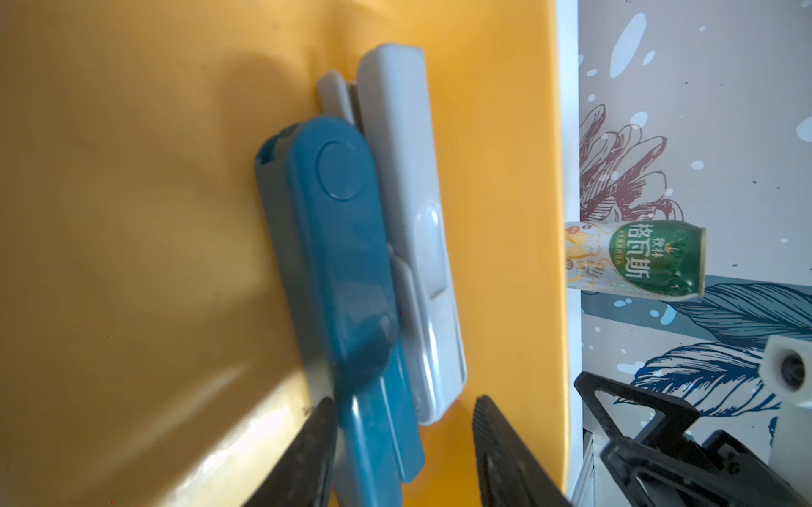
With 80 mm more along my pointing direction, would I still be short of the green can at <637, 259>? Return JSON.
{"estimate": true}
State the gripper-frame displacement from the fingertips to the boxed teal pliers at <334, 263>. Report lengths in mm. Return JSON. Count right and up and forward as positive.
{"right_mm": -21, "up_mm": 45, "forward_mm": 13}
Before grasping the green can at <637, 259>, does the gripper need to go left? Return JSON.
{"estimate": false}
